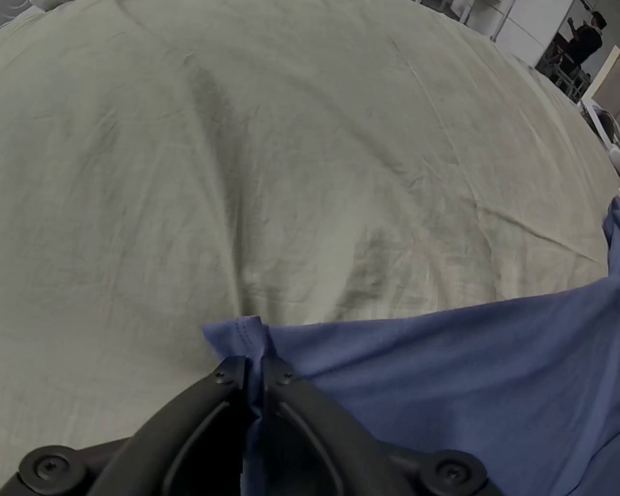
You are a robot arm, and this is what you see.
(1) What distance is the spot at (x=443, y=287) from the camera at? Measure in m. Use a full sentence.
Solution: The range from the camera to the spot at (x=443, y=287) is 0.13 m.
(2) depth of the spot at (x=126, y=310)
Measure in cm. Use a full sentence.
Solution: The depth of the spot at (x=126, y=310) is 9 cm.
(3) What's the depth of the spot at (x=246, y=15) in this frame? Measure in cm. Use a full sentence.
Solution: The spot at (x=246, y=15) lies at roughly 23 cm from the camera.
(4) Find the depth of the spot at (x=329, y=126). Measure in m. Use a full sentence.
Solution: The camera sees the spot at (x=329, y=126) at a depth of 0.16 m.
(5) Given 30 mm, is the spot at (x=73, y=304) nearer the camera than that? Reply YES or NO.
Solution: NO
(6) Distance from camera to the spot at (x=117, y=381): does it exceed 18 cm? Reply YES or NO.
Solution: NO
